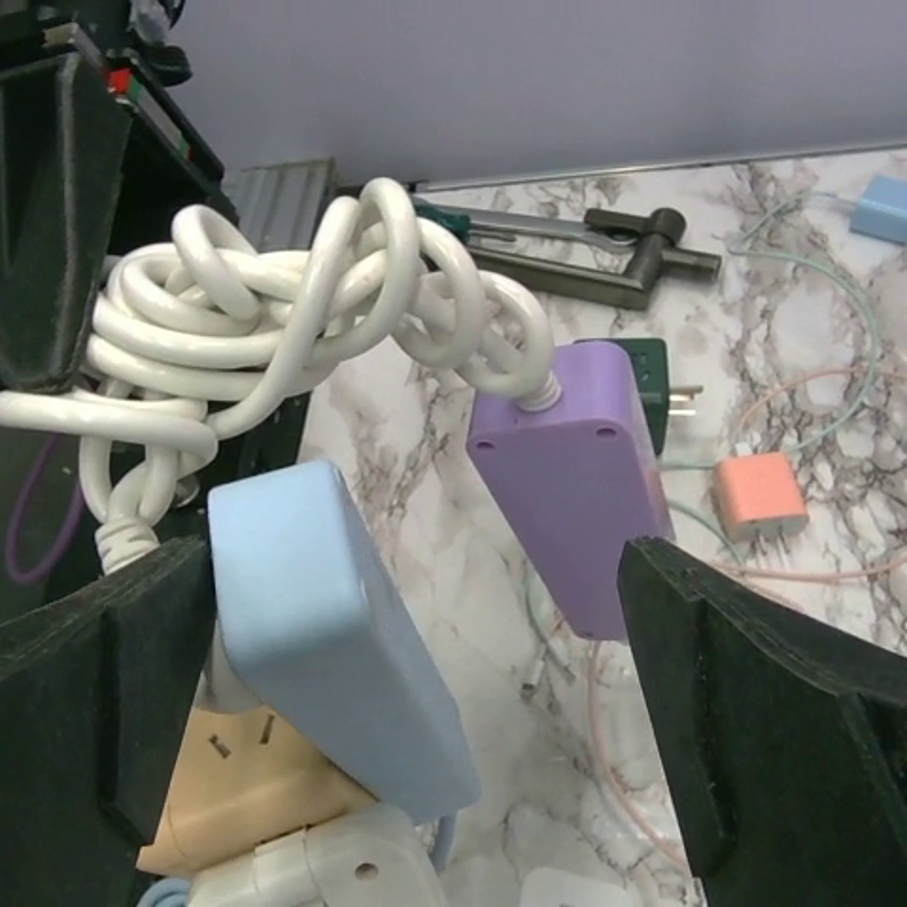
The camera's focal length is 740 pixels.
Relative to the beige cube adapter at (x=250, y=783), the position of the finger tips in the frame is higher.
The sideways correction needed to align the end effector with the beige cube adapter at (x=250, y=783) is 4.2 centimetres left.
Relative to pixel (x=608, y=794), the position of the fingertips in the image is higher.
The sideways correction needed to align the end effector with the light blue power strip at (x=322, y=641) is 1.5 centimetres left.
